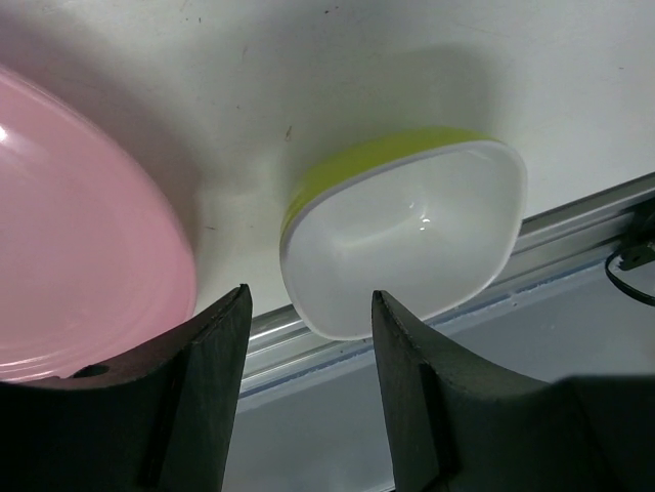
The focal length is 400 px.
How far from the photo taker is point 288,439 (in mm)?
382

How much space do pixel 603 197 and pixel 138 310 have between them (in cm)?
28.5

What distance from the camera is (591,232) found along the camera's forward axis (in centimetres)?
27.4

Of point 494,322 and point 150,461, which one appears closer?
point 150,461

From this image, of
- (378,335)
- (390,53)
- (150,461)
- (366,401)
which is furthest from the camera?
(366,401)

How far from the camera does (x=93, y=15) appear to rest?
120 millimetres

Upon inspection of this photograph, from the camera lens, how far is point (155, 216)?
158 millimetres

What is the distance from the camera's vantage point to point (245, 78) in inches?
5.71

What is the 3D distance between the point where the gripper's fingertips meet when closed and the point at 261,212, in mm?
58

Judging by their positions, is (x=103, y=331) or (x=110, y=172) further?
(x=103, y=331)

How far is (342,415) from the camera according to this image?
376 mm

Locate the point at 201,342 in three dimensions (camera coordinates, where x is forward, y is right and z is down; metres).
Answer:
(0.093, -0.029, 0.022)

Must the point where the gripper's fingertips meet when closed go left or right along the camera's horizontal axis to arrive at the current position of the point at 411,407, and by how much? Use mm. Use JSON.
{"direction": "right", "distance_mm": 23}

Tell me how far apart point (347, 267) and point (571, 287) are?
210mm

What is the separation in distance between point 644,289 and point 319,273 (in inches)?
12.80

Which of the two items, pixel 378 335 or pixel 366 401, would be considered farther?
pixel 366 401

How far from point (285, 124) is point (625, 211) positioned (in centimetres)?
24.9

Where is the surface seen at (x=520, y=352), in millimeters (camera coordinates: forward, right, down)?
(389, 190, 101)

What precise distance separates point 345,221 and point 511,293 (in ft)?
0.550

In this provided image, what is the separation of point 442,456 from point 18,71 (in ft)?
0.516

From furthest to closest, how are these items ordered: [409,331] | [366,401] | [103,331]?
[366,401] > [103,331] > [409,331]

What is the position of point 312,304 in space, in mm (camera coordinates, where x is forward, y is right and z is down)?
(189, -6, 26)

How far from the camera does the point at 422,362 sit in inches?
3.18

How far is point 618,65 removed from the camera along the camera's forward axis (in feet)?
0.606

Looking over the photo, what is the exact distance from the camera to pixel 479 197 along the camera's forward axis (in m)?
0.181

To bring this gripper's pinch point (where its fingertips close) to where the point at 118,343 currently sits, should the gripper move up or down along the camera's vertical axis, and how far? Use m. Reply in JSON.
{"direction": "down", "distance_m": 0.031}

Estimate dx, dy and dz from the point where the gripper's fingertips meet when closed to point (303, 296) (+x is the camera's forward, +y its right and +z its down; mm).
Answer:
(29, -4, 4)
